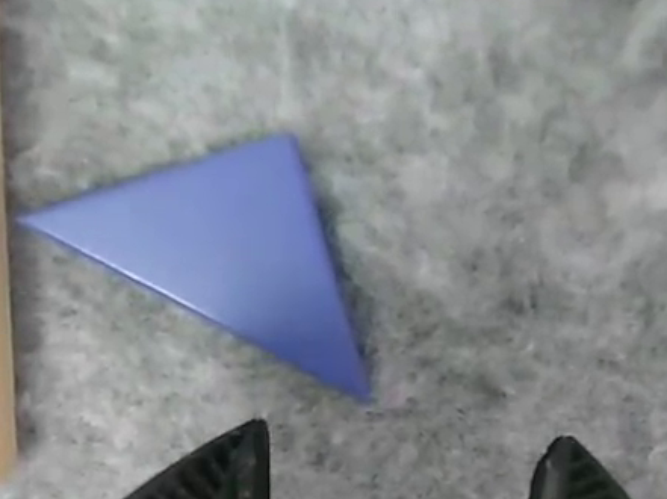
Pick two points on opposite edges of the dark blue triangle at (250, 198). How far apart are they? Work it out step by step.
Physical size ≈ 3.4 cm
Edges: (192, 310), (284, 135)
Apparent size = sqrt((284 - 192)^2 + (310 - 135)^2) = 198 px
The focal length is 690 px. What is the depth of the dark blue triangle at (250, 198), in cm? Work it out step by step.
Depth = focal length * physical size / apparent size = 690 * 3.4 / 198 = 11.8 cm
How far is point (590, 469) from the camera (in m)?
0.115
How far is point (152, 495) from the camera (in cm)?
10.1
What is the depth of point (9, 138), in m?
0.121
